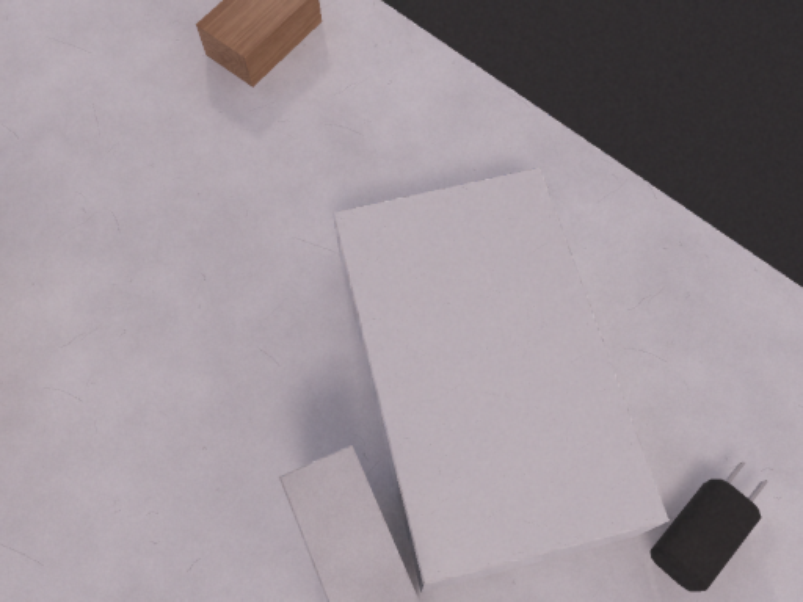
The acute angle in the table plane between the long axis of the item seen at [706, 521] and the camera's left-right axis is 47°.
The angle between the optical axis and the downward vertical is 23°.
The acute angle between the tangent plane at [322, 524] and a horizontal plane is 0°.
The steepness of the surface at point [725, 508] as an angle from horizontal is 1°.
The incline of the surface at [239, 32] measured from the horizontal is 0°.
